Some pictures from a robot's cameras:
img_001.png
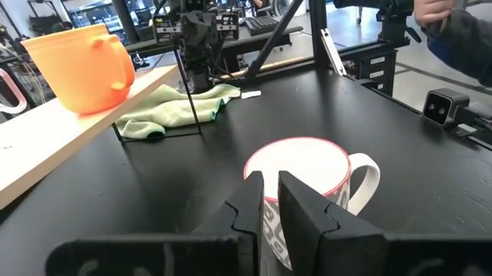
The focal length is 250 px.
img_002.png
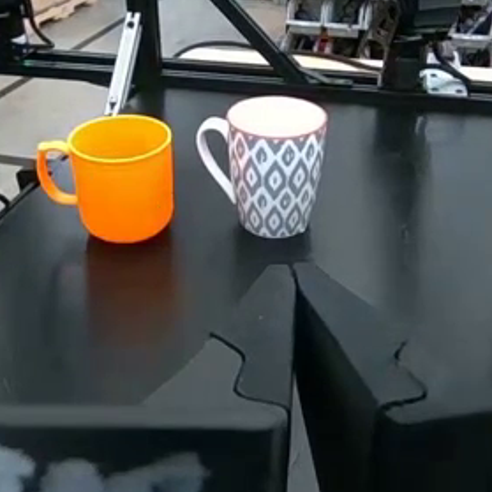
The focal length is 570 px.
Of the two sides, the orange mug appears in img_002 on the left.
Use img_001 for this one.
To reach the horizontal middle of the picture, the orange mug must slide right.
